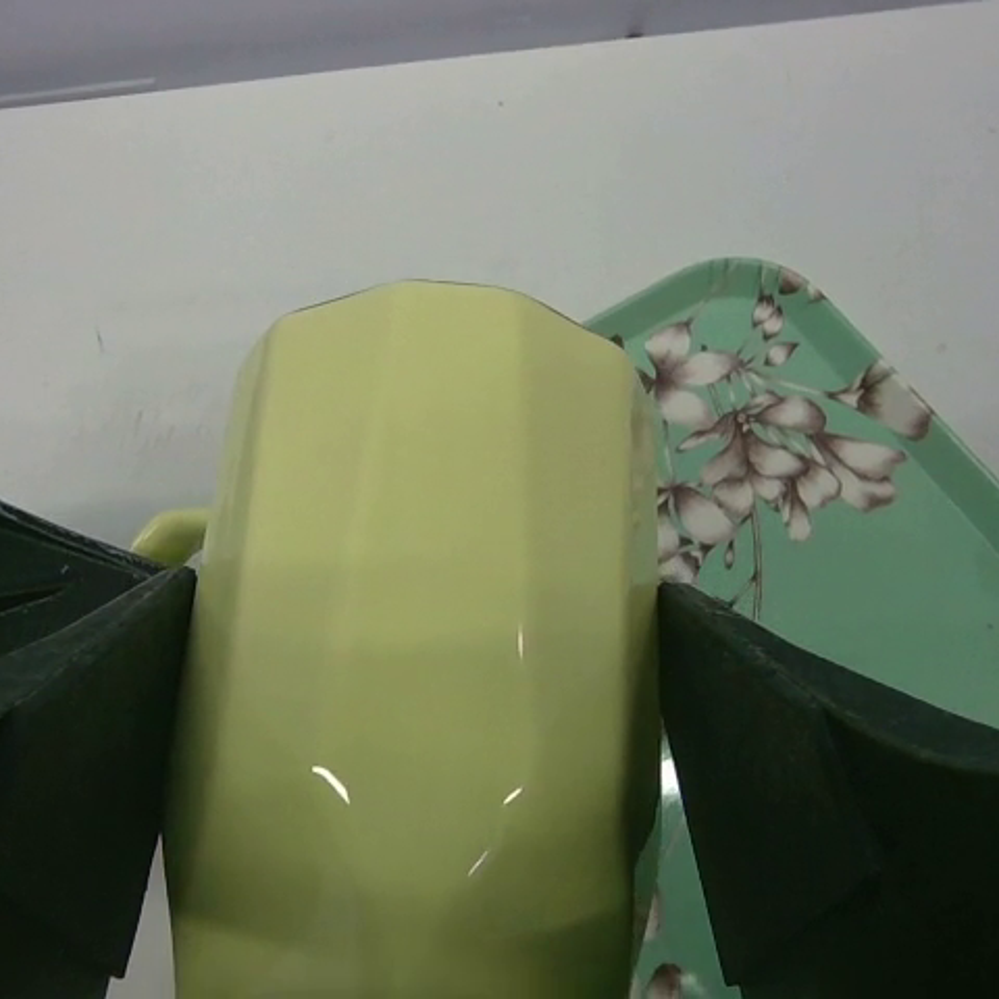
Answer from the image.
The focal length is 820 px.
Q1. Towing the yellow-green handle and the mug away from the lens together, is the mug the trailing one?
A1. yes

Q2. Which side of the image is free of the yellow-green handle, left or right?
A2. right

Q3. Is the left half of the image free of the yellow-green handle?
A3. no

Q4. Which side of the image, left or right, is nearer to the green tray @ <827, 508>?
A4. right

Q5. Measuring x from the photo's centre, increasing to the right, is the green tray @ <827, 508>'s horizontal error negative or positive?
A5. positive

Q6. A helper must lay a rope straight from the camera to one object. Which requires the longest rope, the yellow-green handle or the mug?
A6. the yellow-green handle

